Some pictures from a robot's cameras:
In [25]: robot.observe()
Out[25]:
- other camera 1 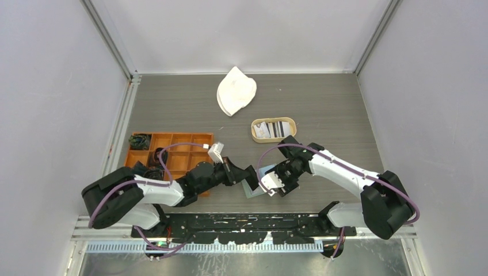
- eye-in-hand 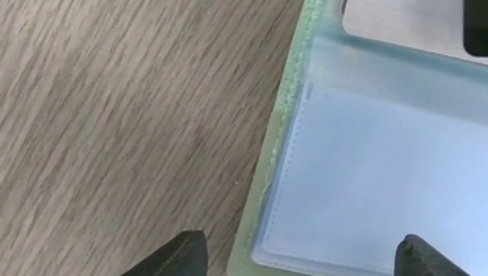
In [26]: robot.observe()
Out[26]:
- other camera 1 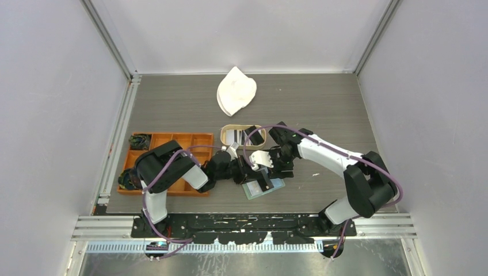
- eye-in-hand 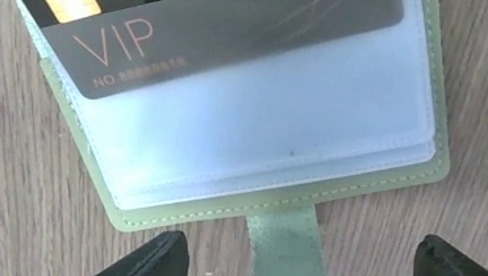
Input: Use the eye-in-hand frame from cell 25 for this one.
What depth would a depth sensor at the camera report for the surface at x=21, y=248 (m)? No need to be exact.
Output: 0.18
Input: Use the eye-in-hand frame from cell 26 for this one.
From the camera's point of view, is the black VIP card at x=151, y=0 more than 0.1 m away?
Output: Yes.
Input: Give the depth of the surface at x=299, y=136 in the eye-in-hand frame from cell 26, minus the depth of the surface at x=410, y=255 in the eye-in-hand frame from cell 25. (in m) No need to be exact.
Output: 0.03
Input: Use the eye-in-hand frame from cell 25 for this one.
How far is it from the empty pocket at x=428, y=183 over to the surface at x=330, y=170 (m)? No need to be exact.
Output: 0.03
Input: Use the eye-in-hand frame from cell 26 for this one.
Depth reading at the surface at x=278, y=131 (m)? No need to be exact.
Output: 0.15
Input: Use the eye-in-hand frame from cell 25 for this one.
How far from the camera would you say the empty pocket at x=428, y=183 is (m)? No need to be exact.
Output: 0.17
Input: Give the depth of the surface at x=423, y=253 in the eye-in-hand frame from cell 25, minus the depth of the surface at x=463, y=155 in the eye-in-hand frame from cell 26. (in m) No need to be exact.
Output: -0.05
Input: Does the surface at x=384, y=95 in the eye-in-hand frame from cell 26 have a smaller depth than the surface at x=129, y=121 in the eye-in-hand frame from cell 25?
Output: Yes.
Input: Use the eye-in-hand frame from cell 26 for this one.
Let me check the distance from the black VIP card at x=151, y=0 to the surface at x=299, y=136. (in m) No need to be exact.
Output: 0.05
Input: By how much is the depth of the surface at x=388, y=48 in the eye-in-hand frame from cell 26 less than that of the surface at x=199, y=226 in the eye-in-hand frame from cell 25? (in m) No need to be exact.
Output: 0.04
